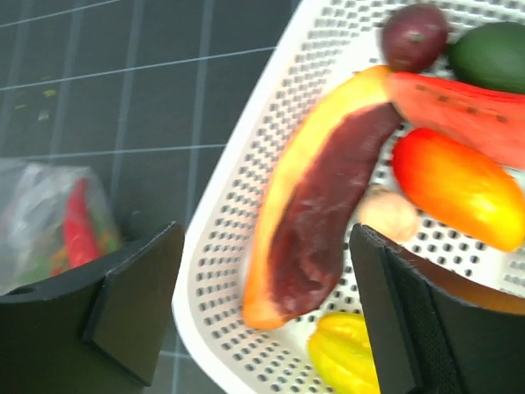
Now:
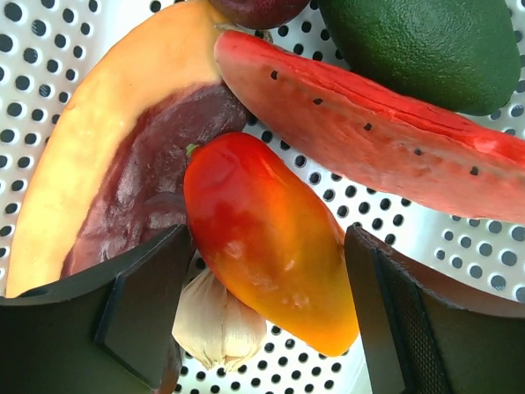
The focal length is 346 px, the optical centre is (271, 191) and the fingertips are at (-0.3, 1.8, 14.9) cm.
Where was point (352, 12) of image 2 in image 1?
[464, 59]
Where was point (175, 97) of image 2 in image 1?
[362, 109]
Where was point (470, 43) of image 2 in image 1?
out of view
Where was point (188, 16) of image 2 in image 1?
[374, 71]
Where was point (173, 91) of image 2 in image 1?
[362, 106]
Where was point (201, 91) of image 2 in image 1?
[376, 106]
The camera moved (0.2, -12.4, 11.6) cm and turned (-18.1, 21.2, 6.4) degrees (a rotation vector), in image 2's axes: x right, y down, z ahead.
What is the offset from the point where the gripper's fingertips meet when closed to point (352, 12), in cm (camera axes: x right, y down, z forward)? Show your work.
Match in image 1: (464, 59)
Lens distortion: small
Without the rotation = (464, 59) rotated by (18.1, -21.2, -6.4) degrees = (317, -77)
Parallax in y = -77 - 12 = -89 px
Pixels from centre = -77 - 191 = -268 px
Depth = (focal length × move down - pixels from centre × move ahead) / parallax = (346 × (-12.4) - (-268) × 11.6) / (-89) = (-4290.4 - (-3108.8)) / (-89) = -1181.6 / (-89) = 13.3 cm
Right of the camera = (x - centre x) × depth / focal length = (352 - 271) × 13.3 / 346 = 3.1 cm
Down from the camera = (y - centre y) × depth / focal length = (12 - 191) × 13.3 / 346 = -6.9 cm
From the fingertips = (right, down, depth) - fingertips = (3.1, -6.9, 13.3) - (-0.3, 1.8, 14.9) = (3.4, -8.7, -1.6) cm
Would closing now pinch that exact spot? no
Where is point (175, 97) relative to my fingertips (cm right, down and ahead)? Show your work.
Match in image 1: (362, 109)
Lens distortion: small
Without the rotation = (362, 109) rotated by (18.1, -21.2, -6.4) degrees = (217, -21)
Parallax in y = -21 - 97 = -118 px
Pixels from centre = -21 - 191 = -212 px
Depth = (focal length × move down - pixels from centre × move ahead) / parallax = (346 × (-12.4) - (-212) × 11.6) / (-118) = (-4290.4 - (-2459.2)) / (-118) = -1831.2 / (-118) = 15.5 cm
Right of the camera = (x - centre x) × depth / focal length = (175 - 271) × 15.5 / 346 = -4.3 cm
Down from the camera = (y - centre y) × depth / focal length = (97 - 191) × 15.5 / 346 = -4.2 cm
From the fingertips = (right, down, depth) - fingertips = (-4.3, -4.2, 15.5) - (-0.3, 1.8, 14.9) = (-4.0, -6.0, 0.6) cm
Would closing now pinch that exact spot? no
